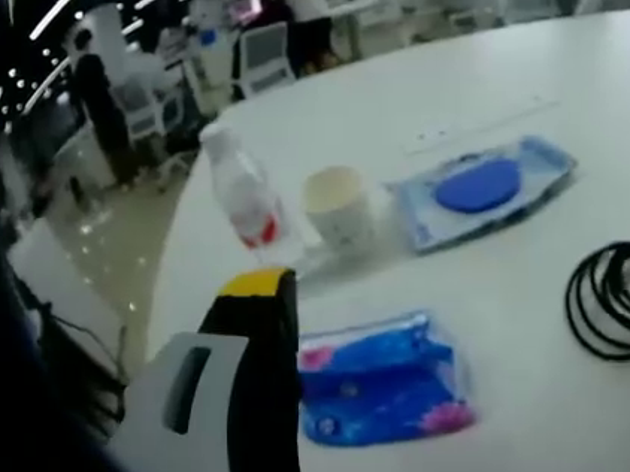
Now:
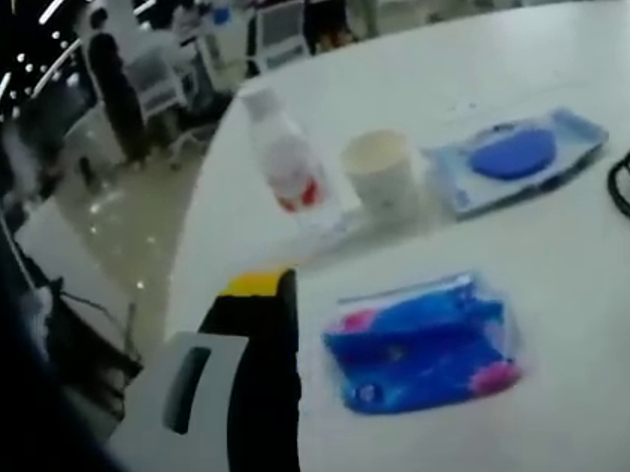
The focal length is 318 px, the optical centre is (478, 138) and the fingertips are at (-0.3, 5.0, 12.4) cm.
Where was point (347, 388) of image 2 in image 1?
[307, 420]
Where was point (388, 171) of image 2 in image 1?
[344, 209]
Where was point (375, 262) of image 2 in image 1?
[336, 298]
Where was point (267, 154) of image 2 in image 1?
[228, 194]
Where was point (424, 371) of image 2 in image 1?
[379, 408]
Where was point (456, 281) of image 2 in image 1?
[413, 319]
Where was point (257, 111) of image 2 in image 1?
[216, 152]
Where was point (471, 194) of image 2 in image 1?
[432, 229]
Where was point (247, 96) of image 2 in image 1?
[206, 137]
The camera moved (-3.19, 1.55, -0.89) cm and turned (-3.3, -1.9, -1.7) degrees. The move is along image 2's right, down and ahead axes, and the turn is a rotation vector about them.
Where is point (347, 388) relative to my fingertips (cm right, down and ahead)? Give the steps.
In image 1: (307, 420)
Lens distortion: too large to triangulate
Estimated depth ~ 15.9 cm
Right of the camera ~ -9.4 cm
Down from the camera ~ 17.9 cm
Offset = (right, down, depth) - fingertips = (-9.4, 17.9, 15.9) - (-0.3, 5.0, 12.4) = (-9.1, 12.9, 3.5) cm
Would the fingertips close on that exact spot? no
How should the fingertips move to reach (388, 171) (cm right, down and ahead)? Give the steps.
In image 1: (344, 209)
Lens distortion: too large to triangulate
Estimated depth ~ 27.2 cm
Right of the camera ~ -7.9 cm
Down from the camera ~ 2.9 cm
Offset = (right, down, depth) - fingertips = (-7.9, 2.9, 27.2) - (-0.3, 5.0, 12.4) = (-7.6, -2.1, 14.8) cm
Would the fingertips close on that exact spot? no
